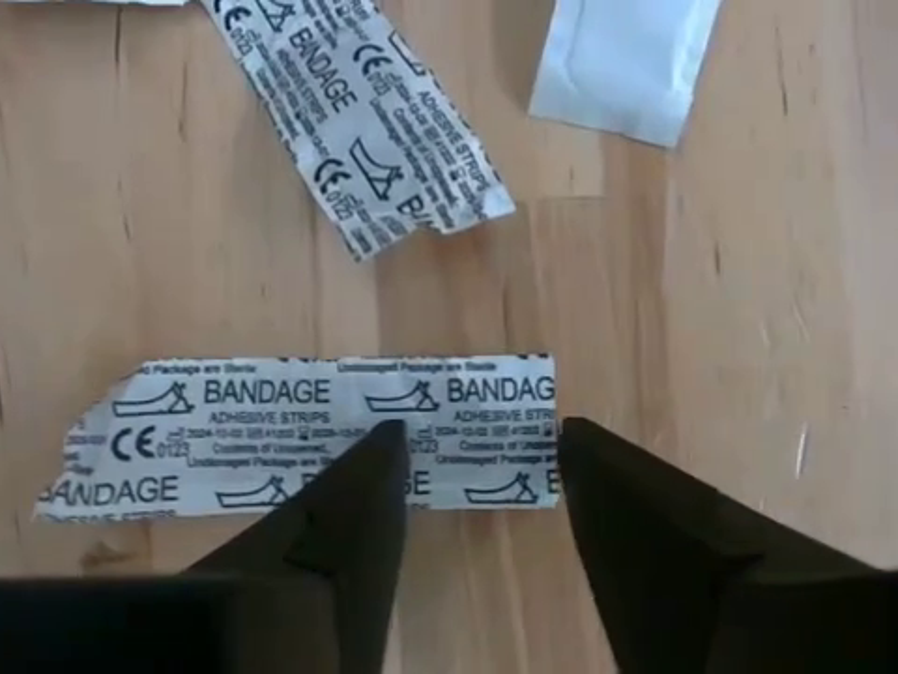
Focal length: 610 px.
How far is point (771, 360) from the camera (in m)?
0.10
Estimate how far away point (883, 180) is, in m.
0.10
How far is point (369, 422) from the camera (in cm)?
9.8
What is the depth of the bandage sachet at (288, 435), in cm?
9.5
